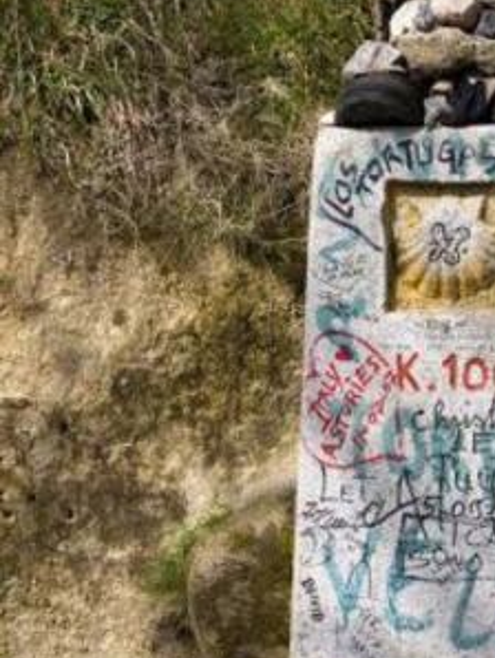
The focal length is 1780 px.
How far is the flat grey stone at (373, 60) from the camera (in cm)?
519.5
